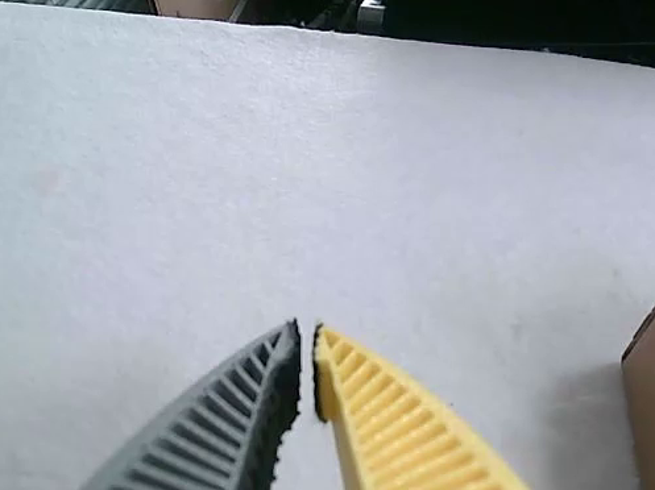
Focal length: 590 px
[request] closer to camera: pixel 237,54 or pixel 591,229?
[reply] Pixel 591,229
[request] Looking at this photo, what's the depth of pixel 210,270 in centimeters? Write numbers in words.
[reply] Twenty-eight centimetres
[request] Is pixel 79,374 set back farther from the camera than pixel 40,257?
[reply] No
[request] What's the camera depth reading for pixel 52,307 in centimeters? Write numbers in words.
[reply] Twenty-seven centimetres
